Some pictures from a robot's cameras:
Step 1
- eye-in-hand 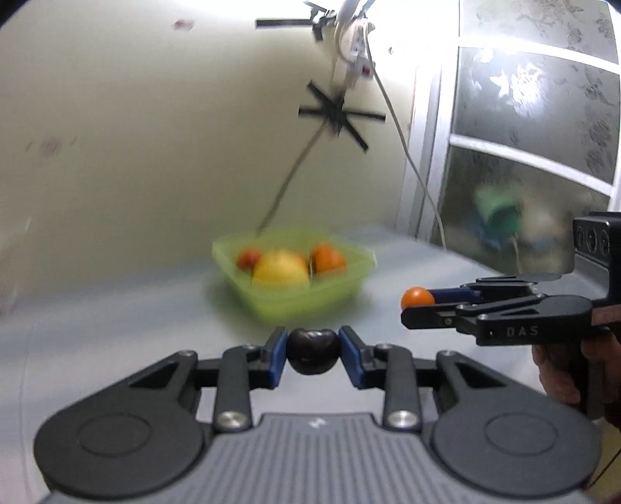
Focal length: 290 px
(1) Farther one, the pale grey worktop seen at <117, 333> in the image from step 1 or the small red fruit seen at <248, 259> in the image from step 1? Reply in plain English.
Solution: When the pale grey worktop seen at <117, 333> in the image from step 1 and the small red fruit seen at <248, 259> in the image from step 1 are compared by camera distance, the farther is the small red fruit.
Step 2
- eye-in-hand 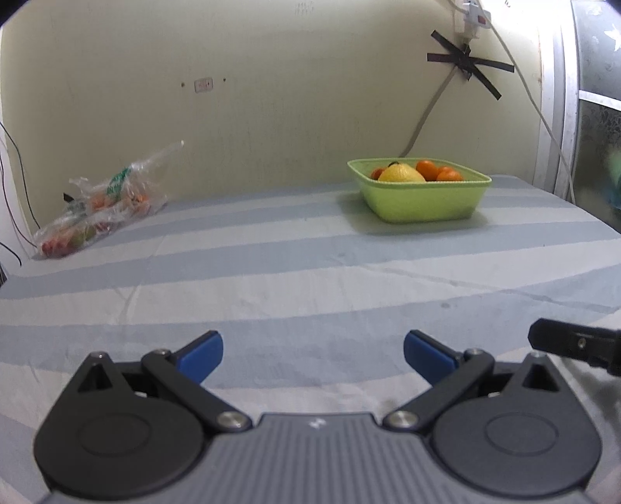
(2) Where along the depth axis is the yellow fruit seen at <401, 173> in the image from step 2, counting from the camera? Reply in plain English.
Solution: The distance between the lens and the yellow fruit seen at <401, 173> in the image from step 2 is 33.4 centimeters.
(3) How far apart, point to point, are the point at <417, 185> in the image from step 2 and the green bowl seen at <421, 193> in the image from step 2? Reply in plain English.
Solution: Straight-line distance, the point at <417, 185> in the image from step 2 to the green bowl seen at <421, 193> in the image from step 2: 1.4 centimeters.
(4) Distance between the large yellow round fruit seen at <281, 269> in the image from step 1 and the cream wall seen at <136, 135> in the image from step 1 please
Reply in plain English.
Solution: Measured point to point, the large yellow round fruit seen at <281, 269> in the image from step 1 and the cream wall seen at <136, 135> in the image from step 1 are 29.8 centimeters apart.
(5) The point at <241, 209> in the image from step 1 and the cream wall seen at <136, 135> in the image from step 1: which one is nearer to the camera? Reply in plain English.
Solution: When the point at <241, 209> in the image from step 1 and the cream wall seen at <136, 135> in the image from step 1 are compared by distance to the camera, the closer is the cream wall seen at <136, 135> in the image from step 1.
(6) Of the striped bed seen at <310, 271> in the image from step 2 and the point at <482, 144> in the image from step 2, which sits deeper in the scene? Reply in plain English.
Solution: Of the striped bed seen at <310, 271> in the image from step 2 and the point at <482, 144> in the image from step 2, the more remote from the camera is the point at <482, 144> in the image from step 2.
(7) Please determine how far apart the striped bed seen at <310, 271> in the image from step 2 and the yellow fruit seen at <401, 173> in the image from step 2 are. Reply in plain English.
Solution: Taking depth into account, the striped bed seen at <310, 271> in the image from step 2 and the yellow fruit seen at <401, 173> in the image from step 2 are 17.5 centimeters apart.
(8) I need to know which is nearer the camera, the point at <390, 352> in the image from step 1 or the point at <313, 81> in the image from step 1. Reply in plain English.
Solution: Weighing the point at <390, 352> in the image from step 1 against the point at <313, 81> in the image from step 1 for camera distance, the nearer is the point at <390, 352> in the image from step 1.
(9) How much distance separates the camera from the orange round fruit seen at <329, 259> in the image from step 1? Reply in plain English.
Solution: The range from the camera to the orange round fruit seen at <329, 259> in the image from step 1 is 35.8 centimeters.
